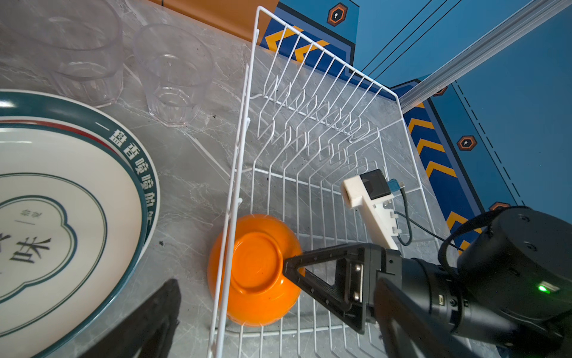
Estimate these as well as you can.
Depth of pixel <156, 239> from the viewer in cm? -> 23.1
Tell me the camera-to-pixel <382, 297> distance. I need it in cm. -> 9.0
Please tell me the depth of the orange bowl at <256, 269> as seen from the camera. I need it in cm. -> 20.6
